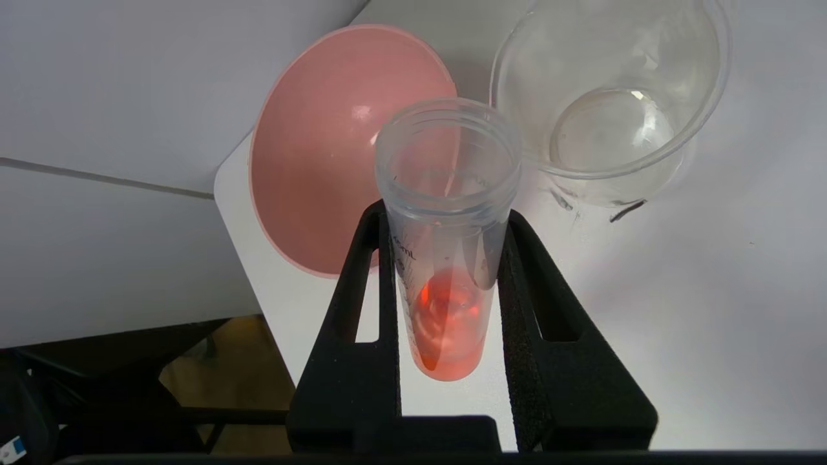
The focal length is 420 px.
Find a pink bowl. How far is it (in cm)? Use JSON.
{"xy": [369, 70], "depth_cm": 27.3}
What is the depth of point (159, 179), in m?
0.374
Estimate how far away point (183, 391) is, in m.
1.536
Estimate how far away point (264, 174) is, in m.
0.281
